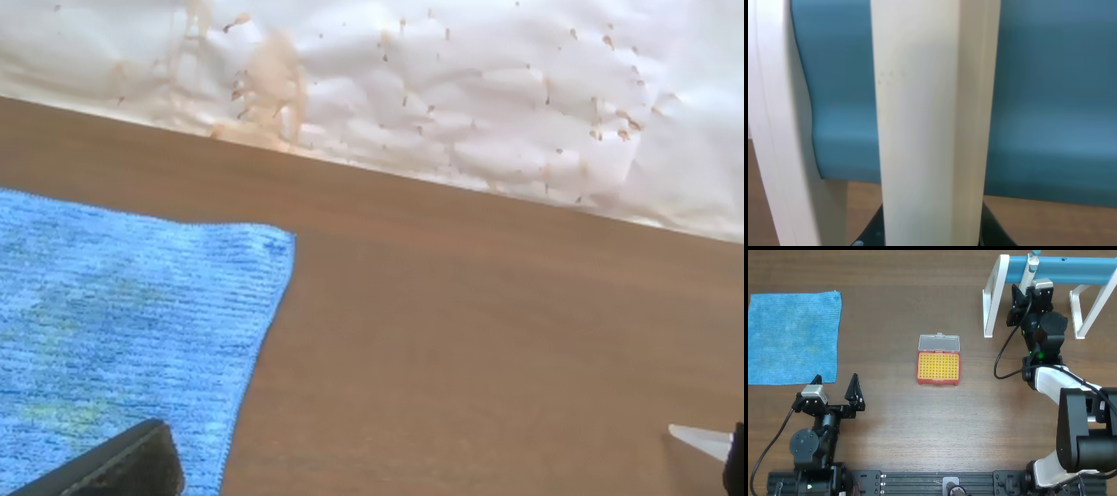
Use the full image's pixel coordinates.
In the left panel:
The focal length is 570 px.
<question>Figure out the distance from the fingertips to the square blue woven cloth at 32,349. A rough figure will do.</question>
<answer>about 306 millimetres</answer>
